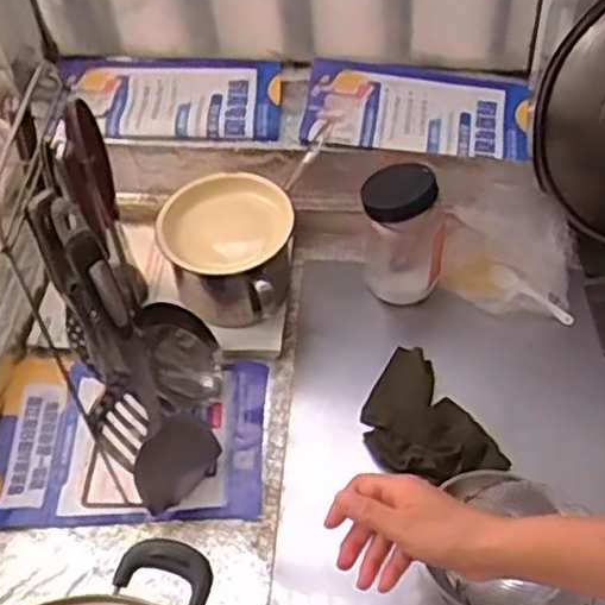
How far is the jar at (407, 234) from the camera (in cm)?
92.7
